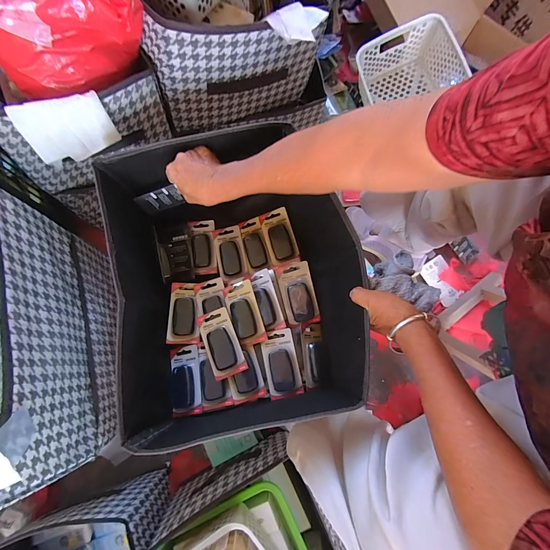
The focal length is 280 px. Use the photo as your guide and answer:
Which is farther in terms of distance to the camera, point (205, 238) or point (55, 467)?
point (205, 238)

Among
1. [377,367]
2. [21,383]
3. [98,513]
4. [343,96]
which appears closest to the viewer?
[21,383]

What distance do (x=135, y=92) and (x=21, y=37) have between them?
14.1 centimetres

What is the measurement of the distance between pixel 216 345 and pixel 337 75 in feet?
2.685

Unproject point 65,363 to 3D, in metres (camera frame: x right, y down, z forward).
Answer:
(-0.317, 0.135, 0.404)

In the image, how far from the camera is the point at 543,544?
6.69 inches

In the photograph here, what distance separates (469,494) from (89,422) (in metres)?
0.510

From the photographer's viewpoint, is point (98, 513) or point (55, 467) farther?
point (98, 513)

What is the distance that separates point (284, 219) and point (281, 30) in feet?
0.896

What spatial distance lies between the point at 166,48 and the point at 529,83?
18.15 inches

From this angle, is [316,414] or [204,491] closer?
[316,414]

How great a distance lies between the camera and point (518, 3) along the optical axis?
801 mm

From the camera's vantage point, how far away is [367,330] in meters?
0.349

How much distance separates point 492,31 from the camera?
830mm

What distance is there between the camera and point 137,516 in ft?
1.450

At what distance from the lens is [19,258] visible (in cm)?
37.9

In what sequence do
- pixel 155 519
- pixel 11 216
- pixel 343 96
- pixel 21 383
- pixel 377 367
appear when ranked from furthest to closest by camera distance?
pixel 343 96, pixel 377 367, pixel 155 519, pixel 11 216, pixel 21 383

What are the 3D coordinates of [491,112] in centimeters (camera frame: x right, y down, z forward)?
(14.1, -10.6, 19.5)

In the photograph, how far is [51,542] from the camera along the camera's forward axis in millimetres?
502

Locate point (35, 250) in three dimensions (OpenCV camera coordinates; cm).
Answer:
(-36.6, -3.6, 41.6)

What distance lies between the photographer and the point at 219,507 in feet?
1.470

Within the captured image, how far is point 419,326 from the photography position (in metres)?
0.302

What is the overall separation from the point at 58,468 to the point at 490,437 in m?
0.507
